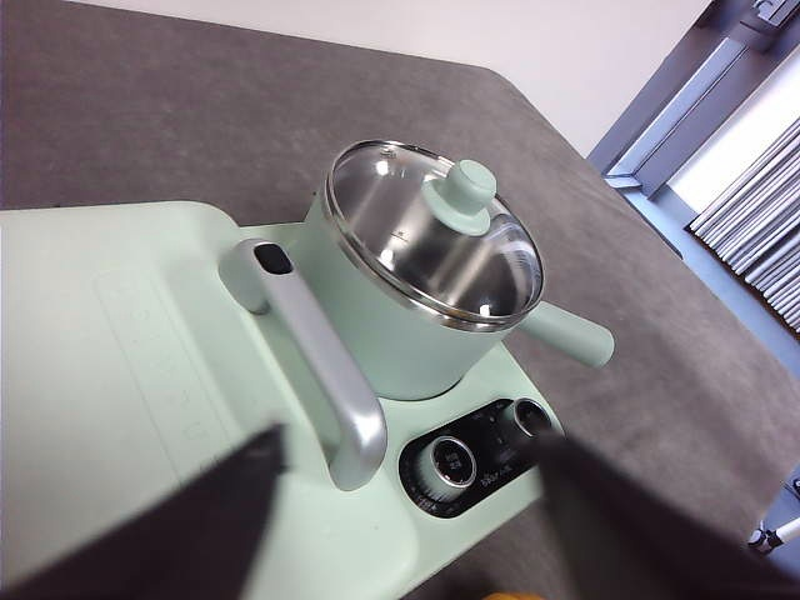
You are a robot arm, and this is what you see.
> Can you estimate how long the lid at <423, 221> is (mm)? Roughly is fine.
151
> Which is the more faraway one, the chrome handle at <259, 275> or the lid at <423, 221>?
lid
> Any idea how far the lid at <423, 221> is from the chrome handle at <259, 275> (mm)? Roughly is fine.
104
